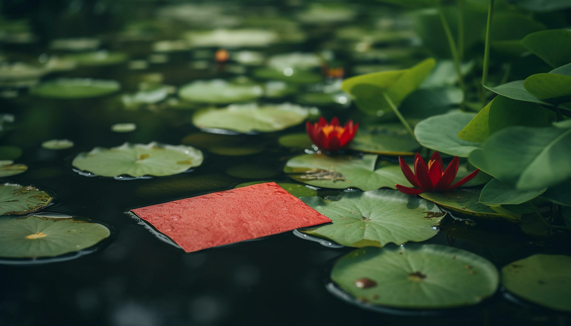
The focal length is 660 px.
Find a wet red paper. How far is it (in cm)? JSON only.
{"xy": [230, 216], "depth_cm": 68.6}
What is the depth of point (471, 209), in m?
0.69
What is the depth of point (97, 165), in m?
0.82
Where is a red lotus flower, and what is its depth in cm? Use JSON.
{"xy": [431, 175], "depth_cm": 72.1}
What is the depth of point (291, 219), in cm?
68.4
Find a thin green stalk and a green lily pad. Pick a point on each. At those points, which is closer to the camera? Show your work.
Thin green stalk: pixel (398, 113), depth ≈ 86.3 cm
Green lily pad: pixel (416, 276), depth ≈ 58.8 cm
Depths: 58.8 < 86.3
Closer: green lily pad
